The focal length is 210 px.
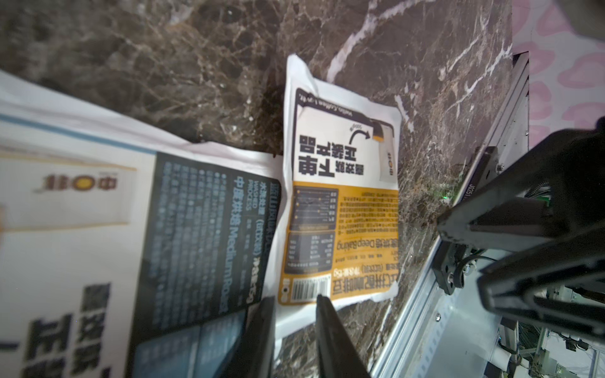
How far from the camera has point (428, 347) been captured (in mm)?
267

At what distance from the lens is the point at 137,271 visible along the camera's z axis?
67 millimetres

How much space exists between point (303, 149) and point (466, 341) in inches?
19.24

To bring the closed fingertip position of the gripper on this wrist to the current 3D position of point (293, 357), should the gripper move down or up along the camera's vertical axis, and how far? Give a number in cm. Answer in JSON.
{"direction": "down", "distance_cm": 4.9}

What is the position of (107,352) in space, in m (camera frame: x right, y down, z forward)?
(-0.054, 0.044, 0.061)

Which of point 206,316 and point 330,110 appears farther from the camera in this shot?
point 330,110

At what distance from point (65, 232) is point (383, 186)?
0.141 meters

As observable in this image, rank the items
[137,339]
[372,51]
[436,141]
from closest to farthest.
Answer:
[137,339]
[372,51]
[436,141]

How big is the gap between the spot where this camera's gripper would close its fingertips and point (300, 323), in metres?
0.014

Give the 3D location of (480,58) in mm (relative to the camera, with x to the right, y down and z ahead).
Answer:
(213, -139, 243)

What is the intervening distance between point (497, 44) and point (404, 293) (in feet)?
1.024

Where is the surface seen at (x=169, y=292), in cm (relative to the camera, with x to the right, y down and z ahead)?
(-4.3, 3.3, 7.1)

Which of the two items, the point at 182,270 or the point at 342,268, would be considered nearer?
the point at 182,270

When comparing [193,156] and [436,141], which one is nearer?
[193,156]

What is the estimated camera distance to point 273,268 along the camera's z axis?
9.6cm

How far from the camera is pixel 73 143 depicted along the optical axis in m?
0.061

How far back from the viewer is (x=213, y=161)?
8.6cm

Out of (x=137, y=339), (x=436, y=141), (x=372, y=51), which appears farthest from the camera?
(x=436, y=141)

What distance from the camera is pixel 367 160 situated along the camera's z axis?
0.123 m

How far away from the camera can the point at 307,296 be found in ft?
0.334

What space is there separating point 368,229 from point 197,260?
9.1cm

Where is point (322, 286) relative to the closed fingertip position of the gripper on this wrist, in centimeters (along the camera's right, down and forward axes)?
(1.3, -0.5, 1.1)

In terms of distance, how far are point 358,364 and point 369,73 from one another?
143mm

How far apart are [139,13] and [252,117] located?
48mm

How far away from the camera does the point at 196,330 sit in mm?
75

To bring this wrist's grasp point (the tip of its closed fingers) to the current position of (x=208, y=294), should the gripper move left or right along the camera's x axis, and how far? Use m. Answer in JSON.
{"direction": "left", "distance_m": 0.033}

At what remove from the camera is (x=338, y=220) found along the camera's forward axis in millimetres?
110
